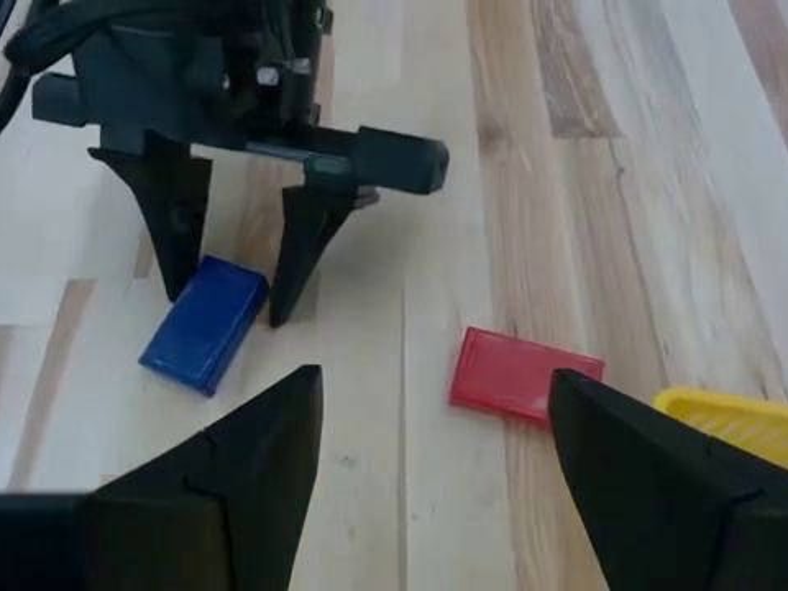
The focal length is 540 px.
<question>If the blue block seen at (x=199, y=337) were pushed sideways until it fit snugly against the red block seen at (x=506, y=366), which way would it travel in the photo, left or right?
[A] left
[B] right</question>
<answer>B</answer>
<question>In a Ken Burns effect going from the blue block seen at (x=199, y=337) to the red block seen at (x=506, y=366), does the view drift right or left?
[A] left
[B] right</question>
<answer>B</answer>
